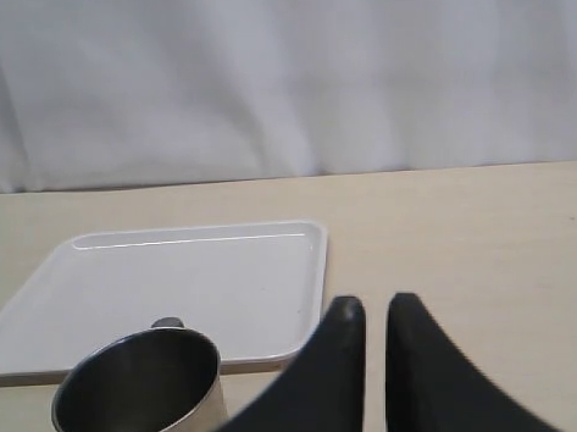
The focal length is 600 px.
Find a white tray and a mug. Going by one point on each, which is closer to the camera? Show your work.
White tray: pixel (243, 283), depth ~ 53.9 cm
Mug: pixel (143, 397), depth ~ 35.8 cm
Comparison: 35.8 < 53.9
Answer: mug
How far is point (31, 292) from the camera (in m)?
0.547
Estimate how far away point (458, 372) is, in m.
0.085
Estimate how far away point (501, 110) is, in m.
0.695
